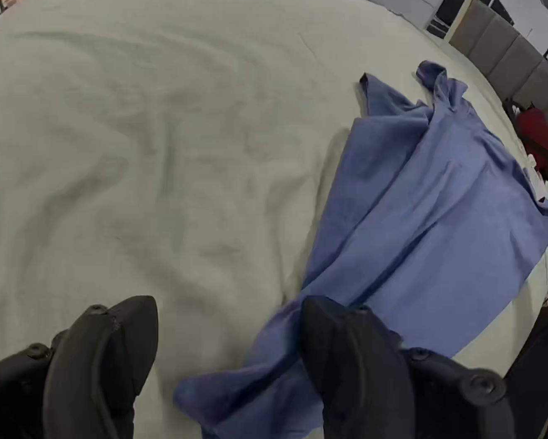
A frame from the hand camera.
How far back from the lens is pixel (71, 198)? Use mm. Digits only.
112
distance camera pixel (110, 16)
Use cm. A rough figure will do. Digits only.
21
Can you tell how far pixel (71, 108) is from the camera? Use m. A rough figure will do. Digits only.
0.13
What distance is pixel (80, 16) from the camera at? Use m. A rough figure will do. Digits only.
0.20
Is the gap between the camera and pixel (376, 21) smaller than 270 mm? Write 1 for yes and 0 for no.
0
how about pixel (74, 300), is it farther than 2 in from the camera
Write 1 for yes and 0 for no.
1
